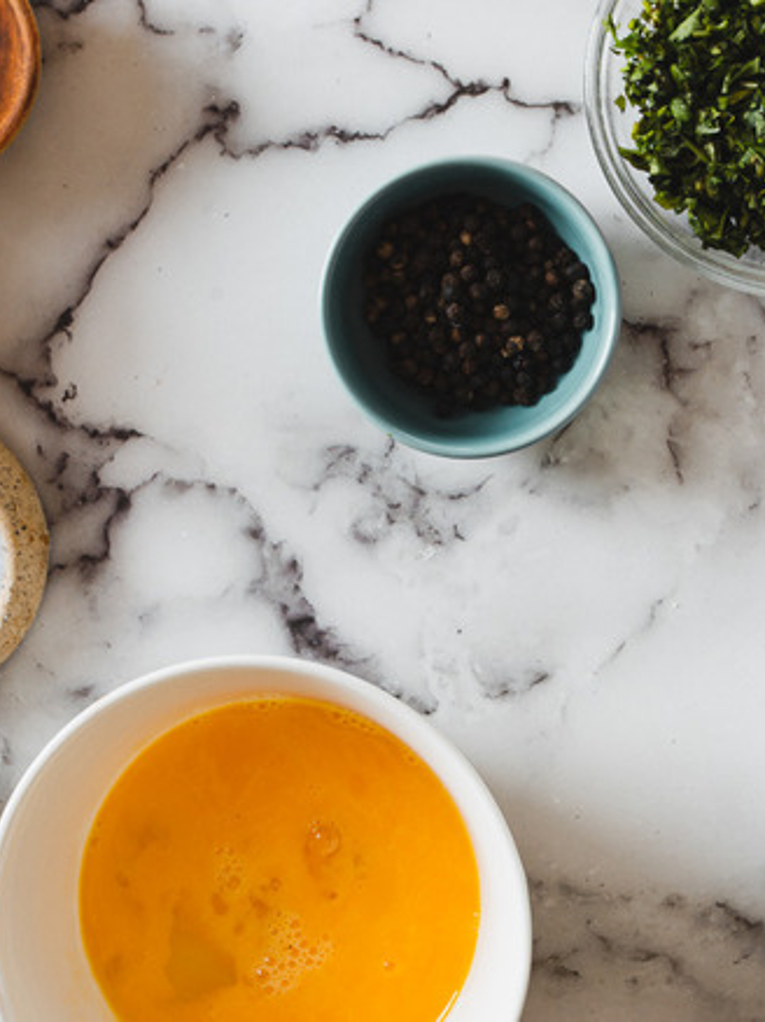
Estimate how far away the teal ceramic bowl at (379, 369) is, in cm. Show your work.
Edges: (473, 155), (473, 458)
Real size ≈ 7.9 cm
Size in pixels = 458 − 155 = 303 px
Focal length ≈ 2730 px
Depth = focal length × real size ÷ size in pixels = 2730 × 7.9 ÷ 303 = 71.2 cm
